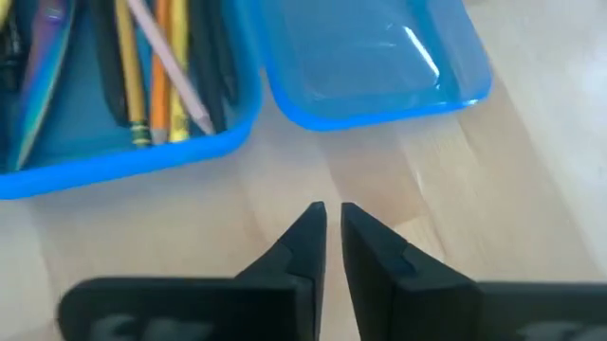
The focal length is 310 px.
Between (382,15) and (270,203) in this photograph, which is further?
(382,15)

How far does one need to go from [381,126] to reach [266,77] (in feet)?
0.252

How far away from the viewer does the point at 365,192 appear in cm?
17.7

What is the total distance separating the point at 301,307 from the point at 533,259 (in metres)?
0.199

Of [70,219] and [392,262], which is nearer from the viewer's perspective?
[392,262]

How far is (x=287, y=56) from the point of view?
0.609 ft

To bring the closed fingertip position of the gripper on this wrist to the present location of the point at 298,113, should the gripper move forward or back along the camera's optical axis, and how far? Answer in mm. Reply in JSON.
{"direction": "forward", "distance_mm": 64}

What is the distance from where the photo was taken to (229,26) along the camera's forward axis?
17.8 cm

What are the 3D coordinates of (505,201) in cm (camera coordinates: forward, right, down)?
(19.2, 12.7, 1.9)

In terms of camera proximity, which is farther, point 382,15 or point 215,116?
point 382,15

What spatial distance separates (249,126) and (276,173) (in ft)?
0.098

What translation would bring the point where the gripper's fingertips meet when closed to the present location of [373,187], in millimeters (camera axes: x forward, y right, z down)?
(70, 30, -9)

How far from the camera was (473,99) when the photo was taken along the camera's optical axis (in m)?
0.201

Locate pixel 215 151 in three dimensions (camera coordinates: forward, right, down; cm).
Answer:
(16.0, -4.6, -1.0)

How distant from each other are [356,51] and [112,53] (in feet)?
0.462

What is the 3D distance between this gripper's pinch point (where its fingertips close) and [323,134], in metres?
0.085

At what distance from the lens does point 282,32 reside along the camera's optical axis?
7.49 inches

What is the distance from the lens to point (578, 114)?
22.6 centimetres

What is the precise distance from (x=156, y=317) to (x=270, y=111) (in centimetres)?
15.5

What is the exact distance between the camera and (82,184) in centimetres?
14.4

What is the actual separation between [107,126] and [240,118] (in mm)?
68

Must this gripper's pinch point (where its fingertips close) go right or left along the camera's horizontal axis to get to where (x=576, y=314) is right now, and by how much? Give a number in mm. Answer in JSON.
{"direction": "right", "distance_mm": 21}

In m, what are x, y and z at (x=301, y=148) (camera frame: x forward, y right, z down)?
(0.178, -0.002, -0.013)

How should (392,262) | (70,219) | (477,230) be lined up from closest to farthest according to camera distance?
(392,262), (70,219), (477,230)

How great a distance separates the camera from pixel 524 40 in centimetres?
24.1

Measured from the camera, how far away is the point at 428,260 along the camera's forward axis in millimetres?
65

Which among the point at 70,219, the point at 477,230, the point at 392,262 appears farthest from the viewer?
the point at 477,230
